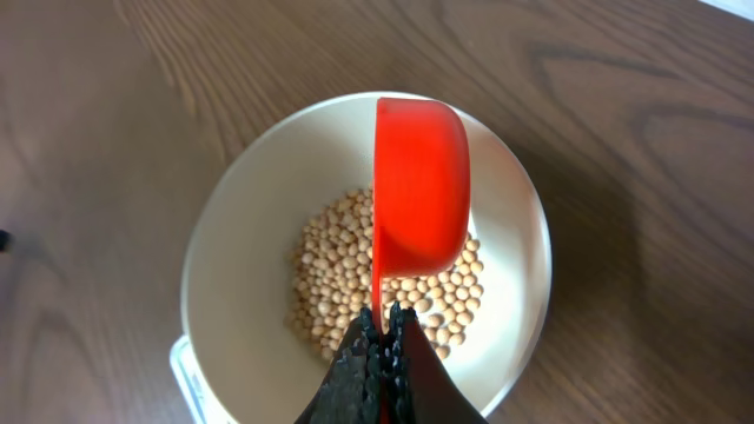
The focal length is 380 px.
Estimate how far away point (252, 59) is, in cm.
39.3
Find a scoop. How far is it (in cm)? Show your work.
Pixel: (422, 176)
Edge pixels: (374, 213), (468, 215)
Size in pixels = √((468 - 374)² + (215 - 213)²) = 94 px
Physical size ≈ 2.6 cm
Depth = focal length · physical size / size in pixels = 380 · 2.6 / 94 = 10.5 cm
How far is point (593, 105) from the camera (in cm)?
27.2
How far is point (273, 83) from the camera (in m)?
0.371
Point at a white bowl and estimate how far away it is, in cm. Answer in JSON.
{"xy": [308, 160], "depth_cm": 22.3}
